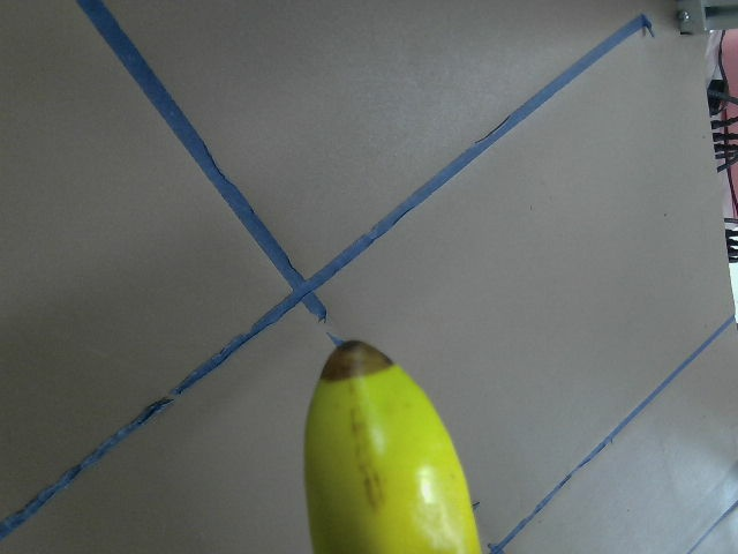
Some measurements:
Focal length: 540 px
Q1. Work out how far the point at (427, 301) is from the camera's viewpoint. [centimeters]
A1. 41.2 cm

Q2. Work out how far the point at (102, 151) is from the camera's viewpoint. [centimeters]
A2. 27.6 cm

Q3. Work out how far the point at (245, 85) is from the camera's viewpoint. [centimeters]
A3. 29.8 cm

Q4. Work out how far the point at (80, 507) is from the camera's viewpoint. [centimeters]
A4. 33.4 cm

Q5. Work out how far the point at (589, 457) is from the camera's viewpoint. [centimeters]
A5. 59.9 cm

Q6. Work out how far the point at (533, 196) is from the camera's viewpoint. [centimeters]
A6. 42.8 cm

